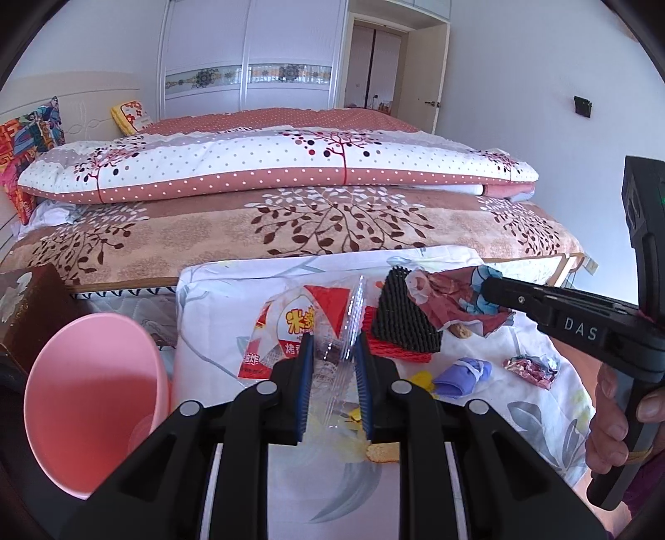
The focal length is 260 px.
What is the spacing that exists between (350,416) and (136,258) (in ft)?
1.331

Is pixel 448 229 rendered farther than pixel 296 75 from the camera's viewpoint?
No

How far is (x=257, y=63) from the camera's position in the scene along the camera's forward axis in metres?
1.673

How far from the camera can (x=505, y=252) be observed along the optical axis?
518 mm

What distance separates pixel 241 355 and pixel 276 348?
0.472ft

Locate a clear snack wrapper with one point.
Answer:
[290, 327]

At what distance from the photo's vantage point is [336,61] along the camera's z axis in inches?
71.25

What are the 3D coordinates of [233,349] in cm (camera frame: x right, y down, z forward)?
(-10.7, 8.2, 25.2)

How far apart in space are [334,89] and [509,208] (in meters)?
2.112

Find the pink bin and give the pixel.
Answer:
(91, 398)

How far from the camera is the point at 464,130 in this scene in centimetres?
194.2

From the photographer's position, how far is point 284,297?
138 mm

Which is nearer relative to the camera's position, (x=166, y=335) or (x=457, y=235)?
(x=166, y=335)

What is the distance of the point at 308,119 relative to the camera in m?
1.247

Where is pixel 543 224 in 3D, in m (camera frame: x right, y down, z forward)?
(0.742, -0.172, 0.664)

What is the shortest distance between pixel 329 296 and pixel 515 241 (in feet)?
2.114

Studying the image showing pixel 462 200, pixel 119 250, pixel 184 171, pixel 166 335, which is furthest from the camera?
pixel 462 200

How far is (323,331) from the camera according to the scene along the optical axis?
11.6cm

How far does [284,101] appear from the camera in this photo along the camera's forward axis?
198.5cm
